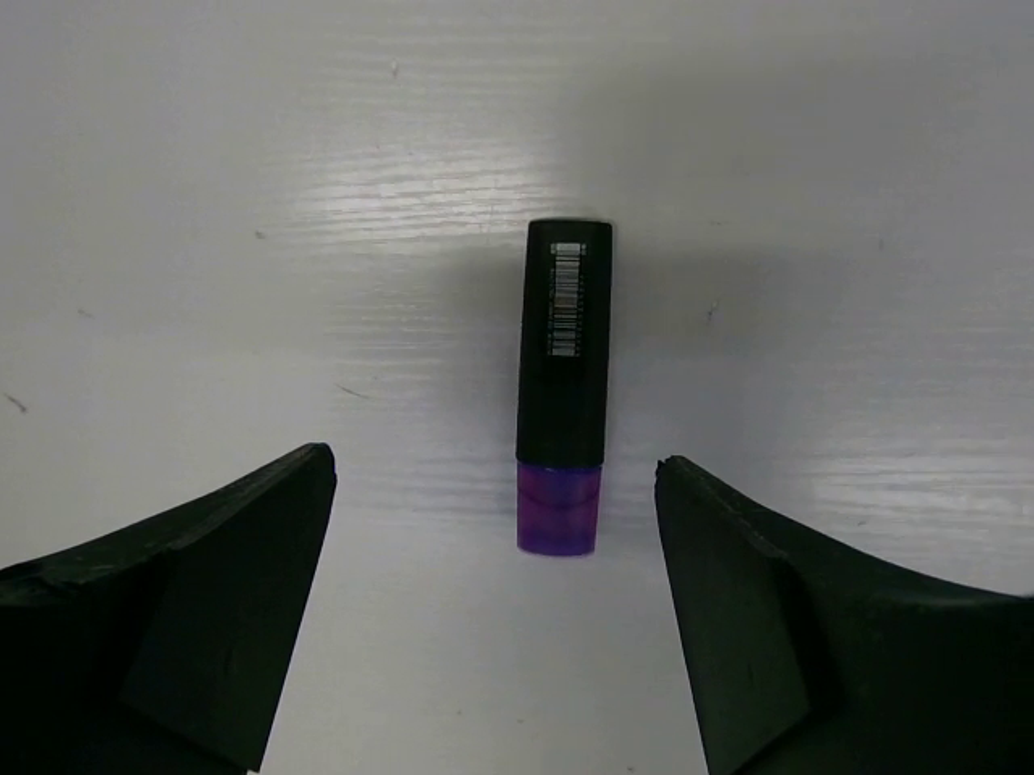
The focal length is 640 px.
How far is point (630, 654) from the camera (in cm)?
23.1
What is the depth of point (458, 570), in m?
0.228
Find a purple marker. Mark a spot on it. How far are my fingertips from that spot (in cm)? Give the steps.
Where the fingertips would meet: at (491, 464), depth ≈ 14.9 cm
Purple marker: at (566, 326), depth ≈ 18.3 cm
Ahead = object depth − fingertip depth = 18.3 − 14.9 = 3.4 cm
Right of the fingertips ≈ 2.0 cm
Down from the fingertips ≈ -3.6 cm
Total distance = √(ahead² + right² + down²) = √(3.4² + 2.0² + (-3.6)²) = 5.3 cm
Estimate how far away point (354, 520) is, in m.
0.226
